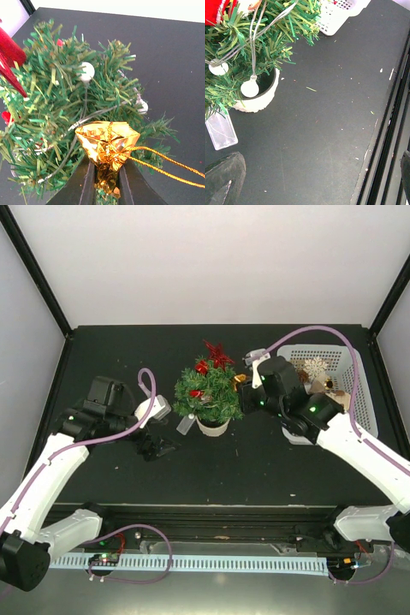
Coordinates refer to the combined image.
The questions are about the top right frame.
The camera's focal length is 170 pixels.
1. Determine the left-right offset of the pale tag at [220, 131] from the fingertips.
I'd say 16.4 centimeters to the left.
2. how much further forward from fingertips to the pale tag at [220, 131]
The pale tag at [220, 131]: 14.4 centimeters.
